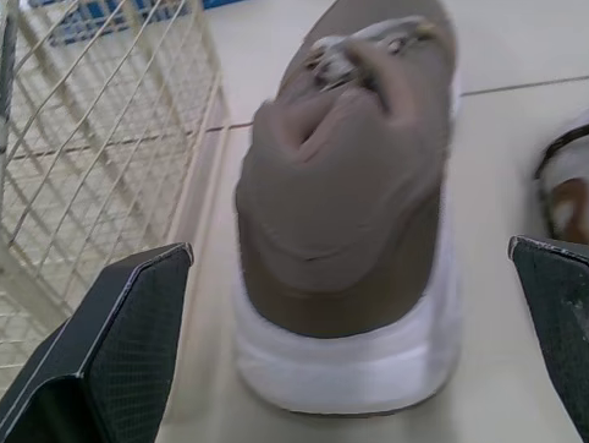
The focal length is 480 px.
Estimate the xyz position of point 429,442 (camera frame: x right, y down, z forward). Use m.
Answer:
(0.040, 0.066, 0.140)

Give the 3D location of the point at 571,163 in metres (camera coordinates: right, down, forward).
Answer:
(0.099, -0.021, 0.169)

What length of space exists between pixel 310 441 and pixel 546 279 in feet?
0.298

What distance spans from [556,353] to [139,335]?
2.87 inches

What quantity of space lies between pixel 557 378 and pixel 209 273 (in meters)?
0.147

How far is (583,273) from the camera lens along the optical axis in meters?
0.076

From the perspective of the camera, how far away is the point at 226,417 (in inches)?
6.19

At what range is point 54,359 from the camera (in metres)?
0.061

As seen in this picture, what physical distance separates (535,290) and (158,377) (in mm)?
74

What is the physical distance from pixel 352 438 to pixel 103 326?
10.3cm

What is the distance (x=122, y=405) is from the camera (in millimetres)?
67

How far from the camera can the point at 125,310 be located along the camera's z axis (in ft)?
0.233

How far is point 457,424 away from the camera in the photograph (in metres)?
0.142

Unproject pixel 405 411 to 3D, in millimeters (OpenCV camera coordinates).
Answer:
(34, 59, 146)

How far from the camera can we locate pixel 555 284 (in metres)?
0.086

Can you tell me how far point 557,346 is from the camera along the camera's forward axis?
0.275 ft

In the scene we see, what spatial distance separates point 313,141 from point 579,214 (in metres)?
0.099

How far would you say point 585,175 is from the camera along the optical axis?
0.160m
